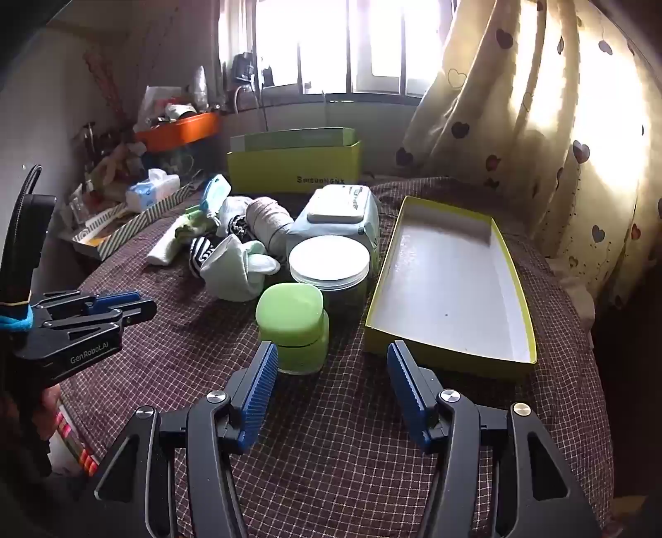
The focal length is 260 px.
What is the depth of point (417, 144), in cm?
53.4
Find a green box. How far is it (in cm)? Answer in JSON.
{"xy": [318, 137], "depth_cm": 41.4}
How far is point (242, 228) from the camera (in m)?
0.29
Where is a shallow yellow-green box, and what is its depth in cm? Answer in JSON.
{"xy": [293, 169], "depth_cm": 46.2}
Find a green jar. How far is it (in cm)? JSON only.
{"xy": [290, 314], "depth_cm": 17.2}
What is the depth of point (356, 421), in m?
0.17
